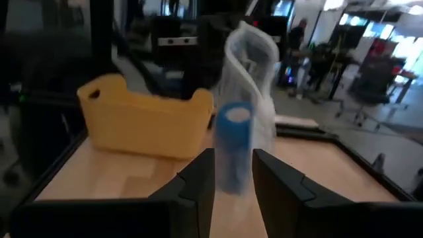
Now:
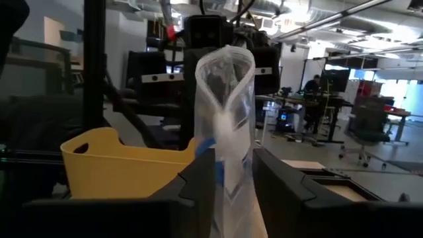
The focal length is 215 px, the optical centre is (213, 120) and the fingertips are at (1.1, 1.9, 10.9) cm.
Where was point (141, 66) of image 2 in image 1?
[153, 26]
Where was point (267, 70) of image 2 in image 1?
[276, 38]
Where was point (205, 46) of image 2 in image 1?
[218, 11]
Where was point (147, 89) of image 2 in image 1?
[162, 51]
